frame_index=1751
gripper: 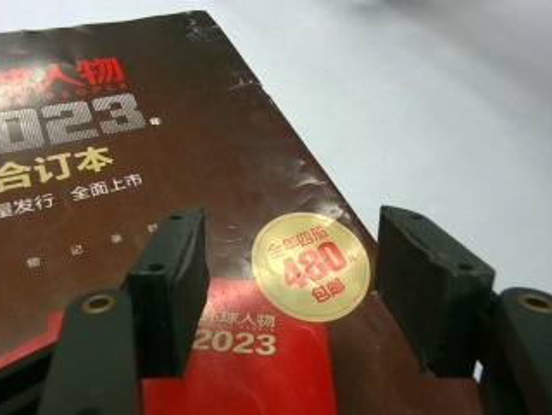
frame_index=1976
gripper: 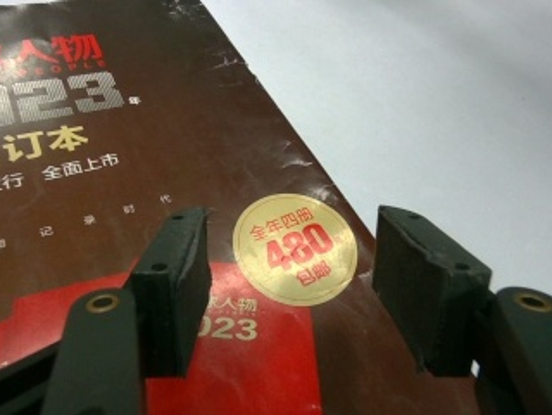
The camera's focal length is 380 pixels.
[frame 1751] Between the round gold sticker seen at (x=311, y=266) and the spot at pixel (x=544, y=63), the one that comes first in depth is the round gold sticker seen at (x=311, y=266).
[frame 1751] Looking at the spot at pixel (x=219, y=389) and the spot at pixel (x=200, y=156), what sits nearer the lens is the spot at pixel (x=219, y=389).
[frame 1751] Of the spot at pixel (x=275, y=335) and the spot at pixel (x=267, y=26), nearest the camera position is the spot at pixel (x=275, y=335).
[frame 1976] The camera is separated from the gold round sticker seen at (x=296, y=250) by 13.0 centimeters.
